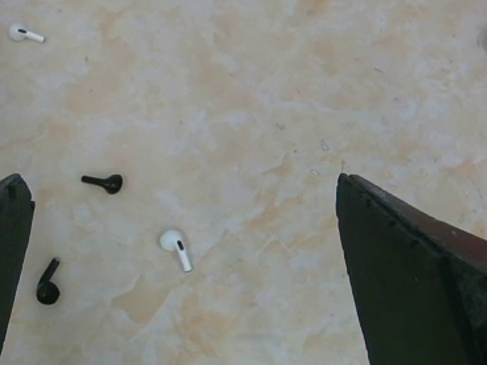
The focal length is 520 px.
Question: From the camera's view, which side of the gripper, right or left, is opposite the side the black earbud @ x=46, y=290 is on?
Options: right | left
Answer: right

Question: In a horizontally flipped copy of this photo, is the black earbud @ x=46, y=290 to the right or left of the white earbud @ x=172, y=241?
Options: right | left
Answer: right

